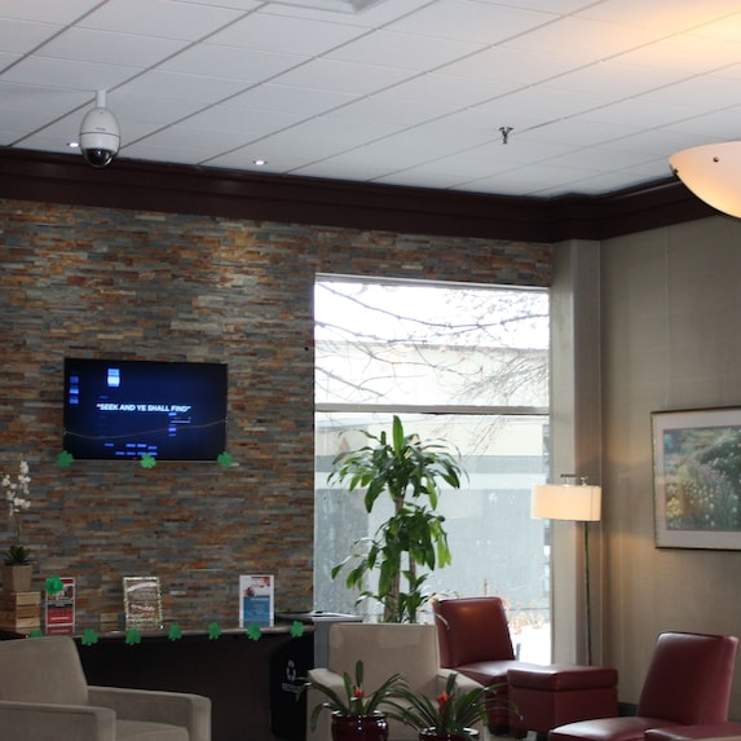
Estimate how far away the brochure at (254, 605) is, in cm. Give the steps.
Endpoints: (259, 574), (259, 629)
Actual span: about 33.4 cm
Apparent span = 629 - 574 = 55 px
Focal length: about 1470 px
Depth = focal length * actual span / apparent span = 1470 * 33.4 / 55 = 892.7 cm
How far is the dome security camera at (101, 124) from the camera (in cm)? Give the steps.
Endpoints: (106, 92), (93, 167)
Actual span: about 35.8 cm
Apparent span = sqrt((106 - 93)^2 + (167 - 92)^2) = 76 px
Depth = focal length * actual span / apparent span = 1470 * 35.8 / 76 = 692.4 cm
